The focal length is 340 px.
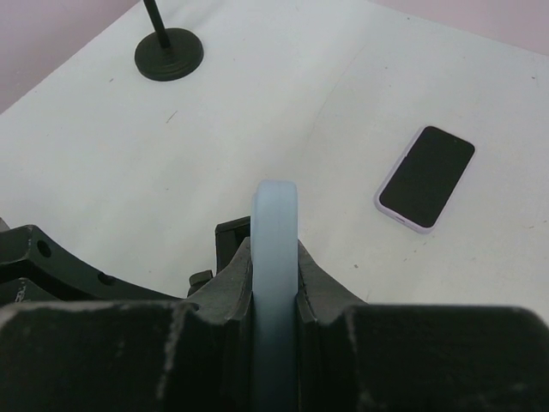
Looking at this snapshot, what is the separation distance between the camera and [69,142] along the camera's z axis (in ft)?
1.580

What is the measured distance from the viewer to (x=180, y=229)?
1.344 ft

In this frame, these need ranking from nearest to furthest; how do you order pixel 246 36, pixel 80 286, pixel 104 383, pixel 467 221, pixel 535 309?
pixel 104 383, pixel 80 286, pixel 535 309, pixel 467 221, pixel 246 36

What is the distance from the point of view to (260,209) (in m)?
0.100

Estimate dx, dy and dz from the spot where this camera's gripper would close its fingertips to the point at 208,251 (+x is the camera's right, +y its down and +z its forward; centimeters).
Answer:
(-8.1, 3.4, 24.5)

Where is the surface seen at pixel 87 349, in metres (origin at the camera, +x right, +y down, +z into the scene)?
(-0.018, 0.014, 0.032)

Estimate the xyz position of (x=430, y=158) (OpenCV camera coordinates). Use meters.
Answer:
(0.193, -0.063, 0.425)

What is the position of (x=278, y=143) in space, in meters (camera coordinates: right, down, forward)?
(0.000, -0.088, 0.459)

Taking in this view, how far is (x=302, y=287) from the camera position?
0.091m

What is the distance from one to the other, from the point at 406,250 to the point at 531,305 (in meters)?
0.135

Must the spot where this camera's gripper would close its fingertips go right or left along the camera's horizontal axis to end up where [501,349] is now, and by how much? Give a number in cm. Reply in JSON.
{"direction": "right", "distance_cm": 2.3}

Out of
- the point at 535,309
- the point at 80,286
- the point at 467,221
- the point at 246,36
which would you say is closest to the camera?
the point at 80,286

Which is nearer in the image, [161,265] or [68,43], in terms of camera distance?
[161,265]

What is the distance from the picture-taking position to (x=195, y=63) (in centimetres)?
53.0

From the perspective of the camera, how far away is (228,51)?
55.0 centimetres

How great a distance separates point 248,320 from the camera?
0.081 m

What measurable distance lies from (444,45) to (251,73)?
31.1 cm

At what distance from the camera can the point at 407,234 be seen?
39.0 cm

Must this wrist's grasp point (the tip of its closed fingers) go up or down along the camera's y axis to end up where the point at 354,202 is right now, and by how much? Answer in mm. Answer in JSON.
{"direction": "up", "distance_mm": 24}

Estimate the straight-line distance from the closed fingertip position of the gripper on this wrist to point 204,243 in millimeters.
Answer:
267

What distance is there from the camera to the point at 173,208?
424 mm

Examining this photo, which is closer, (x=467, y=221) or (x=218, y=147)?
(x=467, y=221)

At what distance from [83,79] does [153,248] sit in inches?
13.22

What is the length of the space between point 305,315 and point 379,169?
0.390 metres

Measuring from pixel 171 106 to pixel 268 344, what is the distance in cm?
48.1

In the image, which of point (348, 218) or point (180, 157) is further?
point (180, 157)

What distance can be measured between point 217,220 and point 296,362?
334 millimetres
